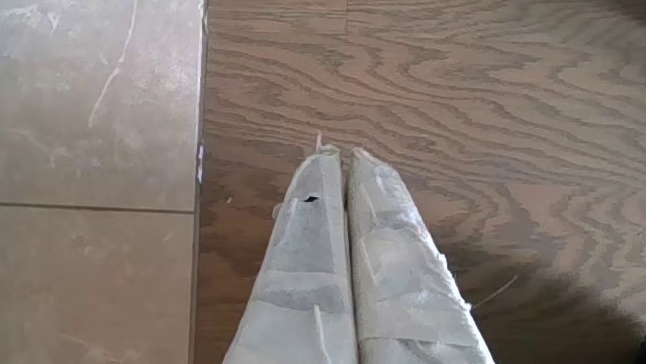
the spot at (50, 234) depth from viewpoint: 59 cm
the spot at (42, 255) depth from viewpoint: 59 cm
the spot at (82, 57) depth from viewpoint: 60 cm
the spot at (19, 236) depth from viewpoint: 59 cm
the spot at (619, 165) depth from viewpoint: 62 cm
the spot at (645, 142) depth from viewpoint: 62 cm
